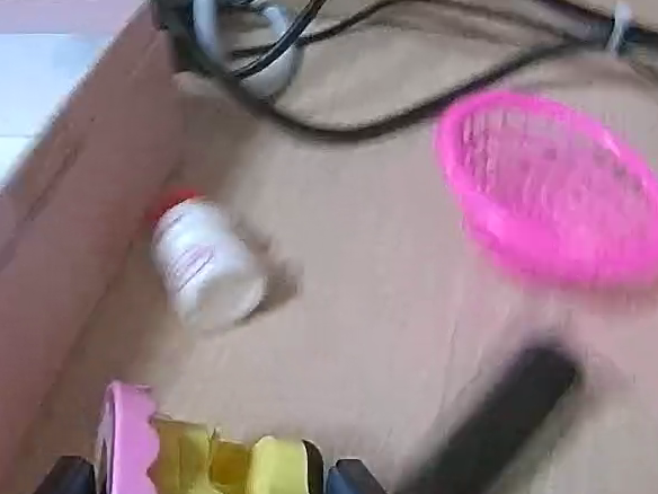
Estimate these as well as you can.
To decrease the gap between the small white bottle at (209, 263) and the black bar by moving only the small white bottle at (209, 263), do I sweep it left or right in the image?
Right
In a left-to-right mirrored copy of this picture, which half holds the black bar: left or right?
Left
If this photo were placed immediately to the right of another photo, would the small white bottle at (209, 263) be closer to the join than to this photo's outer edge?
Yes
